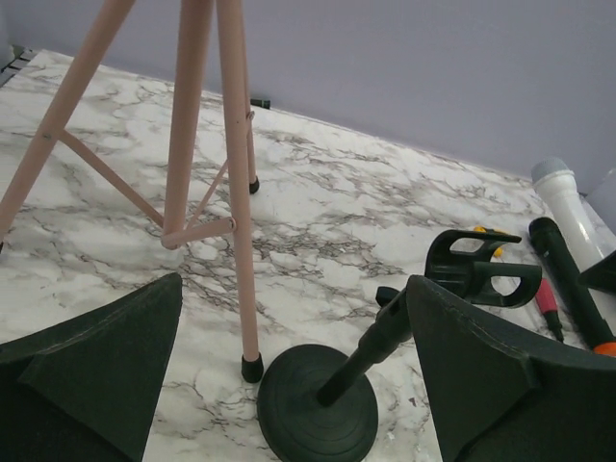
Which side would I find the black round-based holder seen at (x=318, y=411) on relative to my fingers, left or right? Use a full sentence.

The lateral correction needed for the black round-based holder seen at (x=318, y=411) is to the right.

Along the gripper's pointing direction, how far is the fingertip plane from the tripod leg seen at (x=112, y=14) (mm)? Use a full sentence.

The remaining forward travel before the fingers are even with the tripod leg seen at (x=112, y=14) is 159 millimeters.

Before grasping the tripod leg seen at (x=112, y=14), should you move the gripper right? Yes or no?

No

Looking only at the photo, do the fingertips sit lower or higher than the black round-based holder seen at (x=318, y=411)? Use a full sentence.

In the photo, the fingertips appear higher than the black round-based holder seen at (x=318, y=411).

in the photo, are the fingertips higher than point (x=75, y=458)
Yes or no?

Yes.

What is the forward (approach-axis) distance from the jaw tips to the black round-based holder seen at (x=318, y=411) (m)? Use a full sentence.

Along the gripper's pointing direction, the black round-based holder seen at (x=318, y=411) lies ahead of the fingertips by 0.010 meters.

